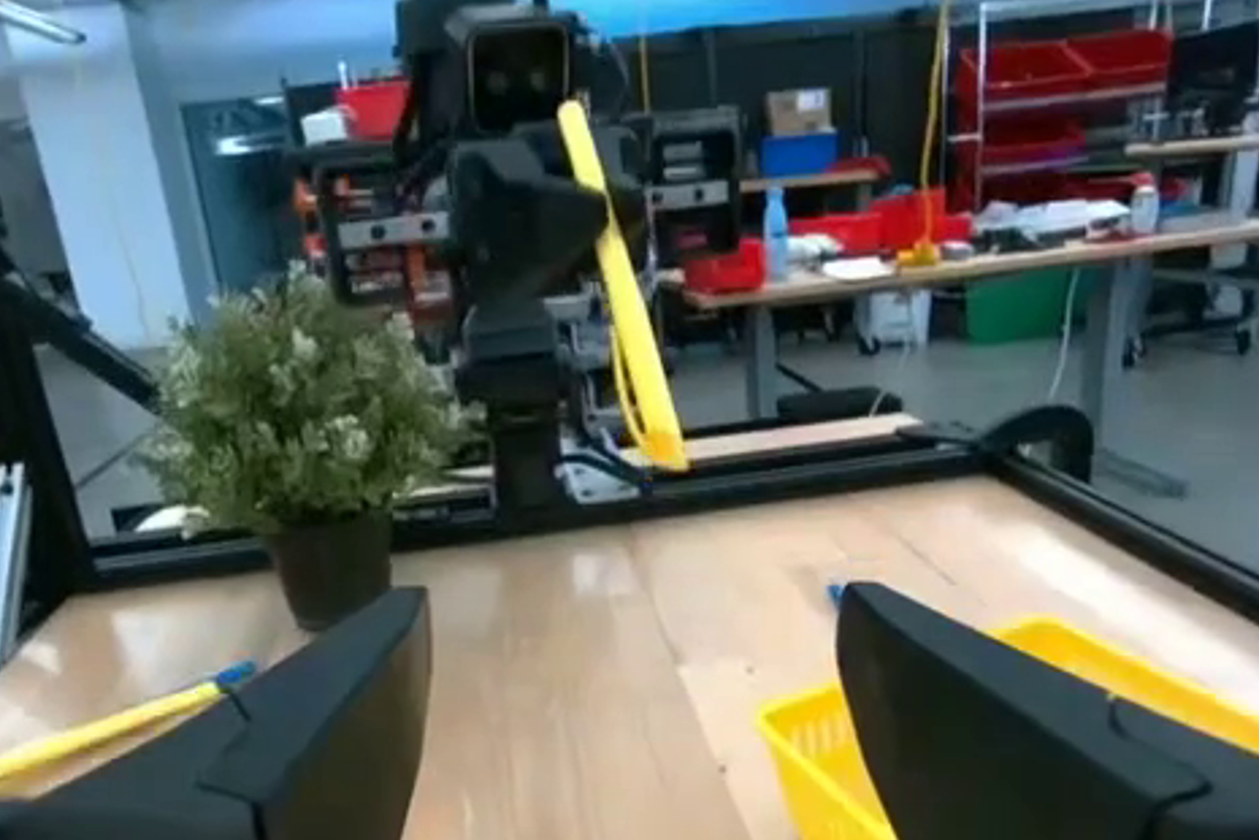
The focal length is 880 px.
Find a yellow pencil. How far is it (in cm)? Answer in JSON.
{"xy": [52, 749], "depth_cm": 44.5}
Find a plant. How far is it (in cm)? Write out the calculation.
Pixel: (307, 429)
Opposite edges: (160, 488), (410, 340)
Size in pixels = √((410 − 160)² + (488 − 340)²) = 291 px
Actual size ≈ 16.8 cm
Distance from the camera = focal length × actual size ÷ size in pixels = 880 × 16.8 ÷ 291 = 50.8 cm
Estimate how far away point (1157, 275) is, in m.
3.79
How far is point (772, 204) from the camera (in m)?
2.32
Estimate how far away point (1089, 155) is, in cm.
373.1
